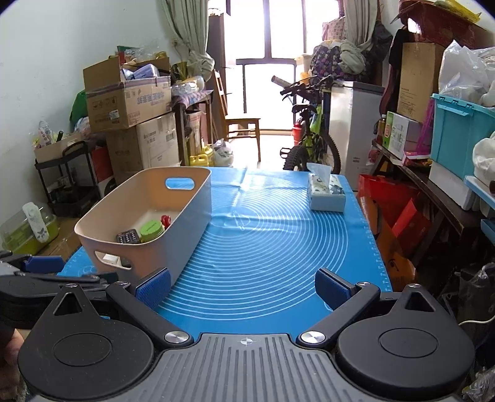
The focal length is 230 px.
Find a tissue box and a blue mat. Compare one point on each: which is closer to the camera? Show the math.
Tissue box: at (326, 193), depth: about 54.8 cm
Blue mat: at (272, 247), depth: about 46.1 cm
Comparison: 46.1 < 54.8
Answer: blue mat
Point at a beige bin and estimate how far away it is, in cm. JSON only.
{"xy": [189, 216], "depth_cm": 39.4}
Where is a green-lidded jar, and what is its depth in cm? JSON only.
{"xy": [152, 229], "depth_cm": 41.3}
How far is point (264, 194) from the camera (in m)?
0.660
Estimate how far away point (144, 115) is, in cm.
102.3
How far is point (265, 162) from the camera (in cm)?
221.5
